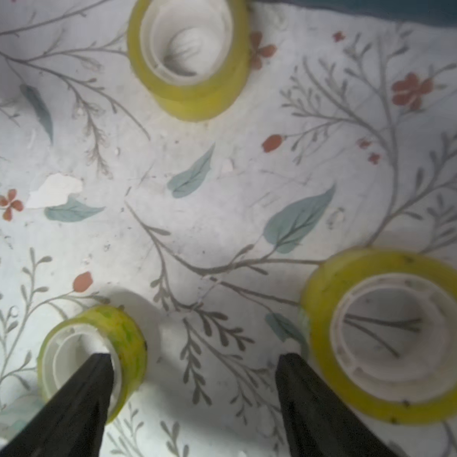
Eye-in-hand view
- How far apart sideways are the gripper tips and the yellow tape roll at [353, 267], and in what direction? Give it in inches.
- 2.0 in to the right
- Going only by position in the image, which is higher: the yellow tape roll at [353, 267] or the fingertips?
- the yellow tape roll at [353, 267]
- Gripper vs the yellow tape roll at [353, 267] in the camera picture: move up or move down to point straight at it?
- up
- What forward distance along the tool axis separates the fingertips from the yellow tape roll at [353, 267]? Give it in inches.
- 0.2 in
